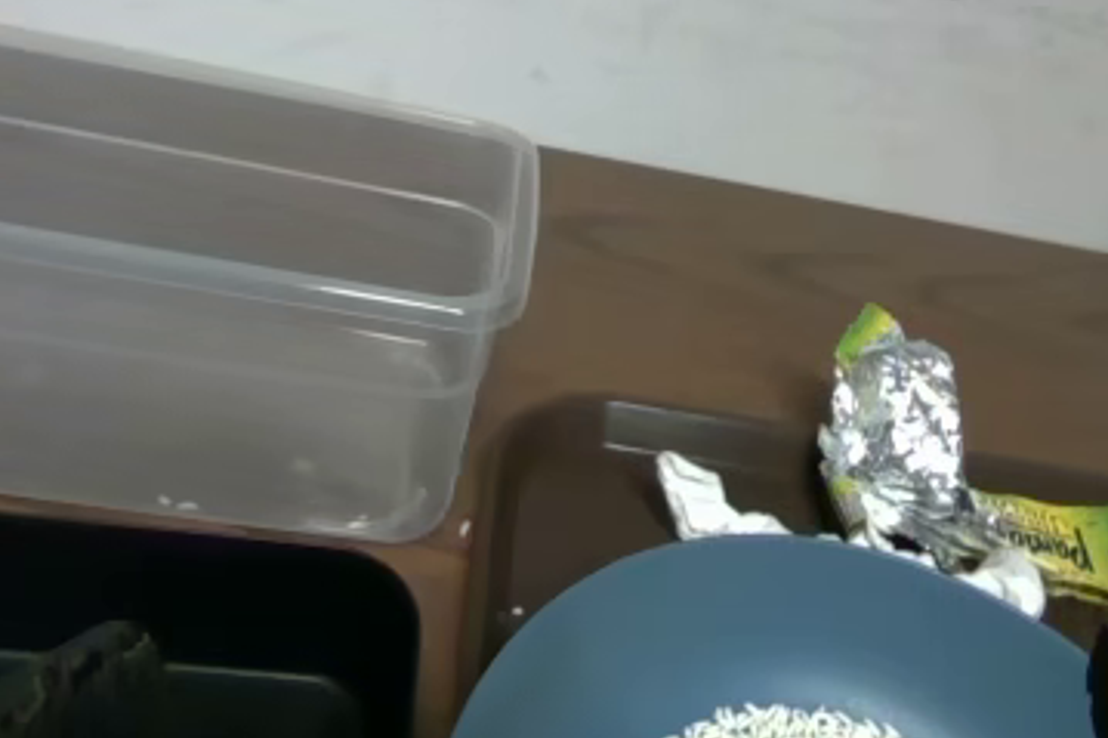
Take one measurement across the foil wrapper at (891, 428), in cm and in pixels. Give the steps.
Real size ≈ 9.1 cm
Edges: (859, 319), (926, 547)
Size in the image = √((926 - 859)² + (547 - 319)²) = 238 px
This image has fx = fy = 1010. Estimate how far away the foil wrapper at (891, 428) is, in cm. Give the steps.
Distance = focal length · real size / size in the image = 1010 · 9.1 / 238 = 38.6 cm
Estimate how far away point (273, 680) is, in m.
0.269
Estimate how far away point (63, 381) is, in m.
0.275
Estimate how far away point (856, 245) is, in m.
0.604
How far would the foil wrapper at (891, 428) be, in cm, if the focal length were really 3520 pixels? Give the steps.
Distance = focal length · real size / size in the image = 3520 · 9.1 / 238 = 134.6 cm
